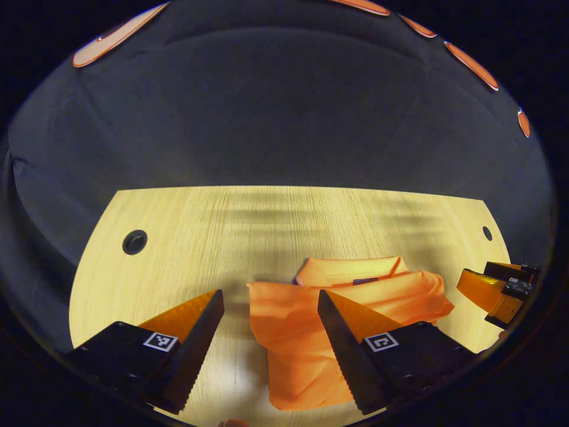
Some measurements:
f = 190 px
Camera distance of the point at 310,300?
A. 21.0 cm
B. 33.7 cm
A
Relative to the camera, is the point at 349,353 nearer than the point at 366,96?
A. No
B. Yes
B
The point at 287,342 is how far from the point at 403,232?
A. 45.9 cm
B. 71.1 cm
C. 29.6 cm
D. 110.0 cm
C
